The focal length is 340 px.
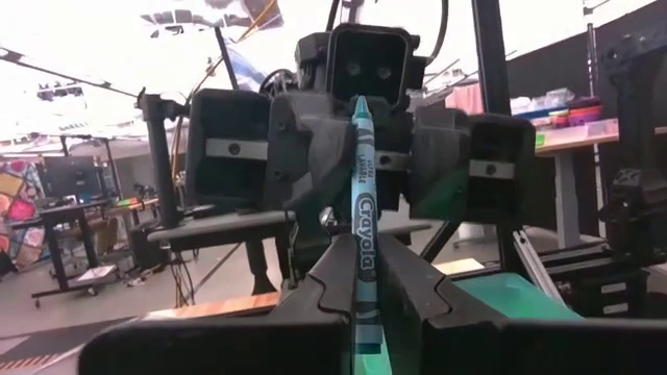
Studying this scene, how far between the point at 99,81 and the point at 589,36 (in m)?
4.638

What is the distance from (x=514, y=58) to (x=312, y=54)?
3220 millimetres

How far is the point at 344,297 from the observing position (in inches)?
2.56

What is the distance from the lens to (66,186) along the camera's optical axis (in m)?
3.417

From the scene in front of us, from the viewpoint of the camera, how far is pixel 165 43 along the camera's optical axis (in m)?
3.535

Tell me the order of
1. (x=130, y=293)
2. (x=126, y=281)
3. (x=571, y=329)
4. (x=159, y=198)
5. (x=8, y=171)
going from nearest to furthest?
(x=571, y=329), (x=159, y=198), (x=130, y=293), (x=126, y=281), (x=8, y=171)

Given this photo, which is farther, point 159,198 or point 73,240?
point 73,240

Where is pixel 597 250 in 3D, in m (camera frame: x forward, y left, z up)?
(0.660, -0.516, -0.118)

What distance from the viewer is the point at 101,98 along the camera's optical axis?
13.309ft

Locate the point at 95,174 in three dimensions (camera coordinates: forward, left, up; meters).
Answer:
(3.604, 2.601, 0.174)

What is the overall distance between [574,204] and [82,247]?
469.2 cm

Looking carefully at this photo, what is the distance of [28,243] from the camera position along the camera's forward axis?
166.75 inches

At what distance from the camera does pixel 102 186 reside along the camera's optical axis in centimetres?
367.1

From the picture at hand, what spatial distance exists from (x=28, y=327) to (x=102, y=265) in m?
0.994

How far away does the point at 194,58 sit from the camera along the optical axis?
3624 millimetres

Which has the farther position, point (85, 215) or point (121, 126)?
point (121, 126)

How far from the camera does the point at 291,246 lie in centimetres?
57.4
